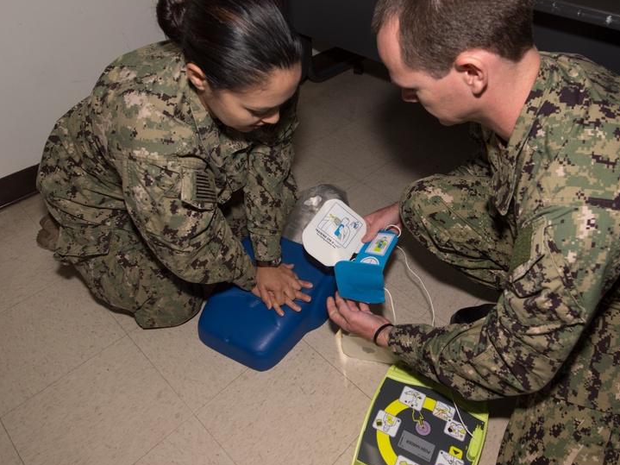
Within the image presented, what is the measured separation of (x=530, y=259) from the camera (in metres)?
0.77

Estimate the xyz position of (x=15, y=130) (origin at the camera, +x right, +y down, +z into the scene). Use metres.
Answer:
(-1.10, -0.39, 1.86)

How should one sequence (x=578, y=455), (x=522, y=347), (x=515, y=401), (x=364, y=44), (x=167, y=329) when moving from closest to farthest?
(x=522, y=347) < (x=578, y=455) < (x=515, y=401) < (x=167, y=329) < (x=364, y=44)

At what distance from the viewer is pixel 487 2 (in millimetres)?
720

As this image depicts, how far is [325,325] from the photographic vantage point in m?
1.57

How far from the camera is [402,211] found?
1.42 metres

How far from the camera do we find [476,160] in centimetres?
138

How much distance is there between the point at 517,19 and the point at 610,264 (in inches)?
16.6

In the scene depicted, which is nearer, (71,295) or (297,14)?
(71,295)

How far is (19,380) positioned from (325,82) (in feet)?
6.31

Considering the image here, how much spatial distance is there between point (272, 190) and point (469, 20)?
0.81 metres

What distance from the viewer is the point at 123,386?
146cm

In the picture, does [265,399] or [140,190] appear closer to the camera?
[140,190]

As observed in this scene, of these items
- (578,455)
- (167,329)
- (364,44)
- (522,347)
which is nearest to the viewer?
(522,347)

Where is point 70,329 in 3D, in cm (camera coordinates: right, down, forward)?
(-76, 31, 160)

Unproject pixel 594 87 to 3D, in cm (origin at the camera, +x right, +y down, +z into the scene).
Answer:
(52, -26, 82)

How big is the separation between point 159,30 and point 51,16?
0.43 meters

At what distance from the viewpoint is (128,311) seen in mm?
1626

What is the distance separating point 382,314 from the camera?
61.9 inches

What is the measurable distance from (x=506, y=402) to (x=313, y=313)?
2.02 ft

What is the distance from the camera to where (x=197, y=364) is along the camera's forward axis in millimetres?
1494

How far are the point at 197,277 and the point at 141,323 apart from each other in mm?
421

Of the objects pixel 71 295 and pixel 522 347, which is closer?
pixel 522 347
